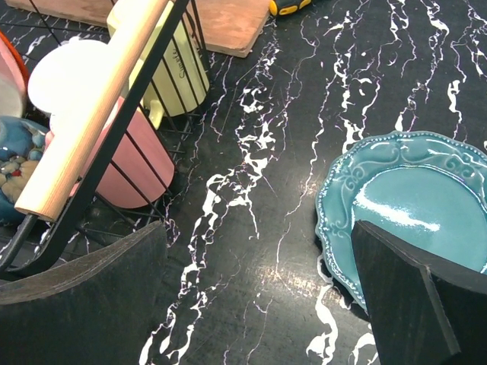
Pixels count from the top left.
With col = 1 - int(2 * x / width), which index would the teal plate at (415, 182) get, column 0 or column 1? column 0
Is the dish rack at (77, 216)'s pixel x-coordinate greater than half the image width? no
